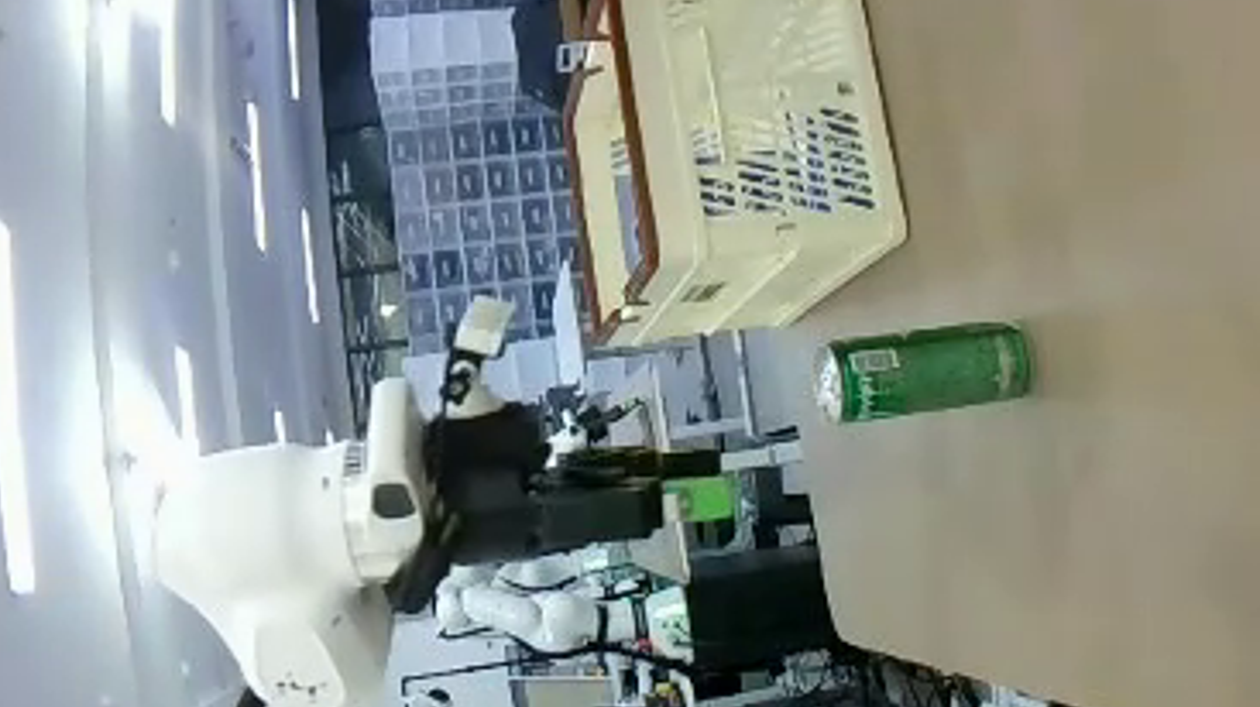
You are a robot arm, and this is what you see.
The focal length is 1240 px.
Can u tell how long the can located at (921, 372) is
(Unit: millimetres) 140
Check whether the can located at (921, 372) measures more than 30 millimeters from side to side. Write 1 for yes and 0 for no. 1
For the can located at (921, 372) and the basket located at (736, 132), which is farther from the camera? basket
